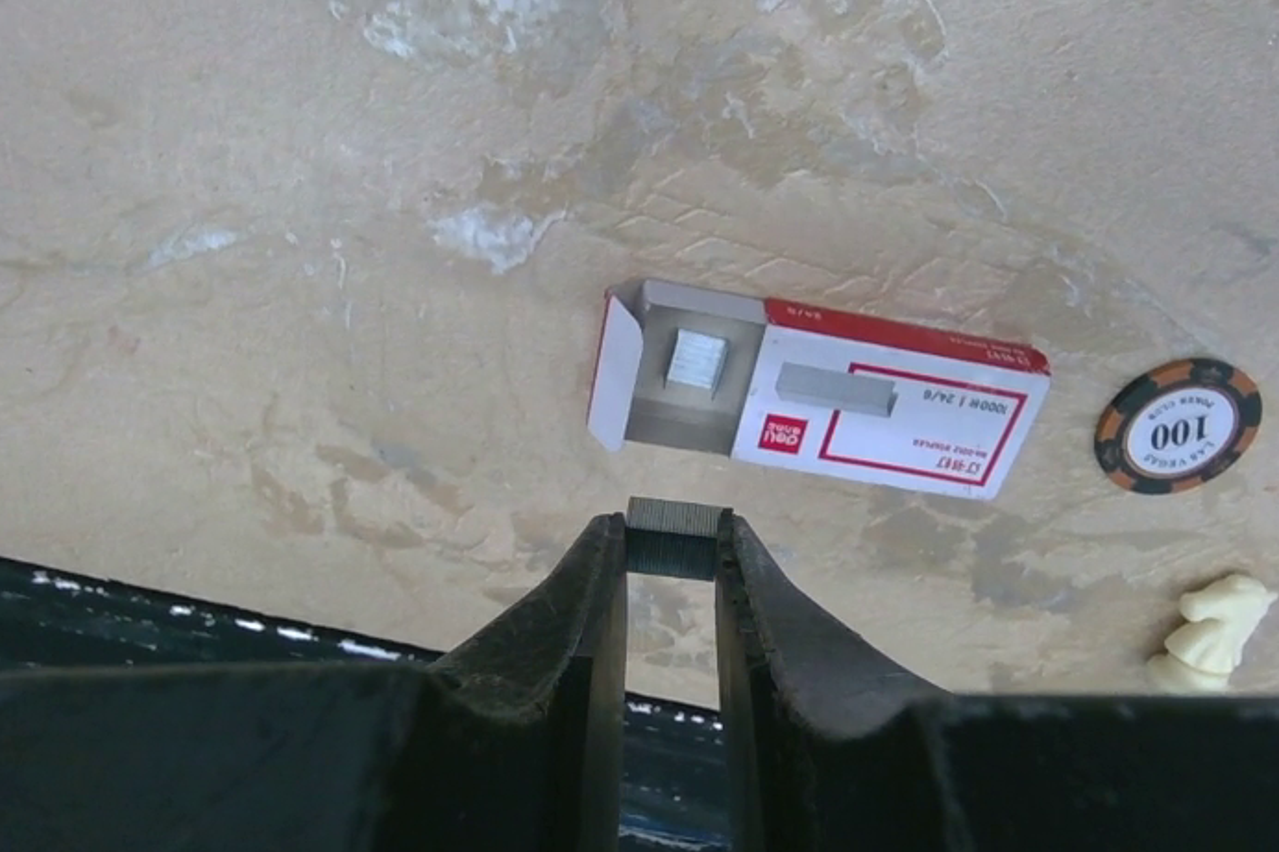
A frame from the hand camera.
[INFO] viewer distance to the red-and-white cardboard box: 7.2 in.
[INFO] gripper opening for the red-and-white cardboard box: 1.5 in.
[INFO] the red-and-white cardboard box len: 4.0 in.
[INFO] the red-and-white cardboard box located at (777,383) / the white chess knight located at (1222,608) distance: 6.1 in.
